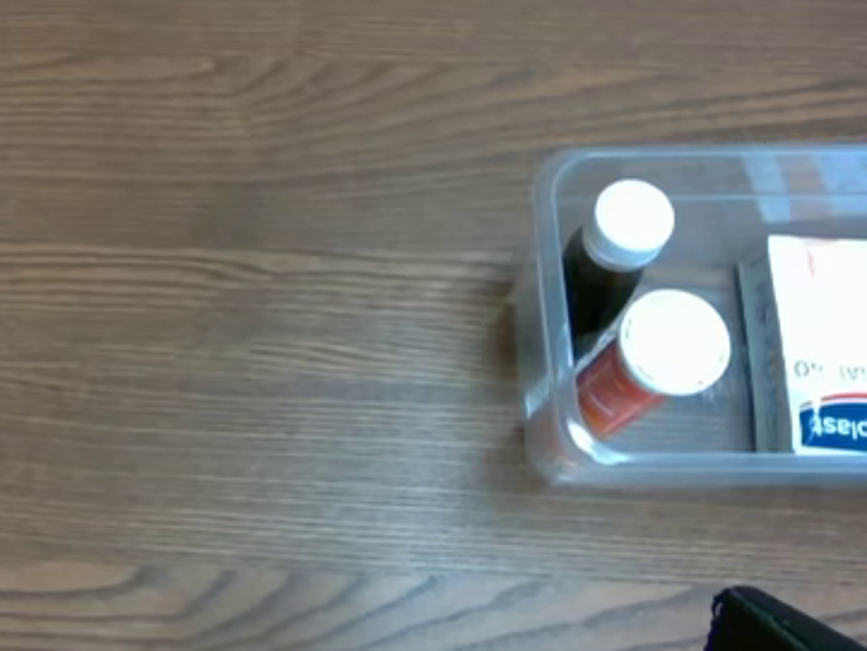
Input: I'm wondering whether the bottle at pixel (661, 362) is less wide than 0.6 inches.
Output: No.
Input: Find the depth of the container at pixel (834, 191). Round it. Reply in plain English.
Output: 13 inches from the camera.
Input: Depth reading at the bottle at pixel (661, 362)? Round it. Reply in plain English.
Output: Its depth is about 10 inches.
